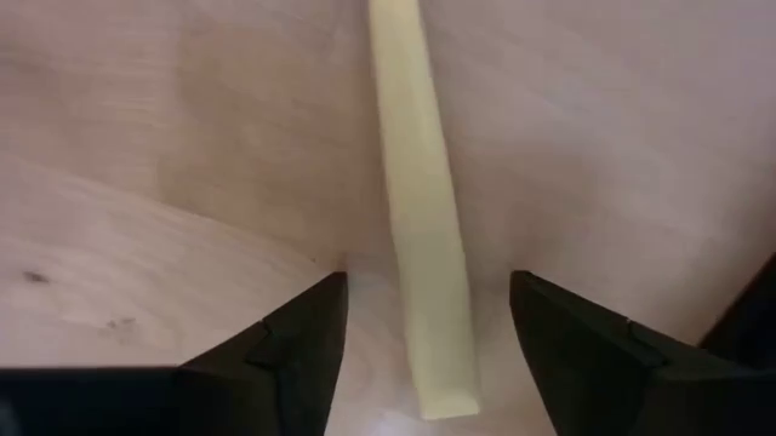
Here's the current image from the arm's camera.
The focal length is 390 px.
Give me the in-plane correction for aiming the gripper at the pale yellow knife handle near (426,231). left: 0.001 m and up: 0.016 m
